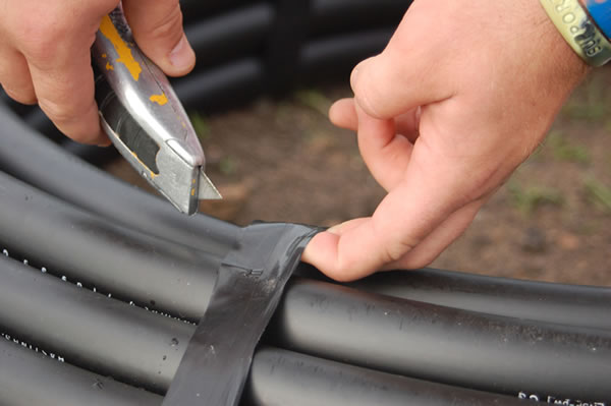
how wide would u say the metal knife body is 3.7 cm, roughly.
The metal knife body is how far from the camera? About 48.3 cm from the camera.
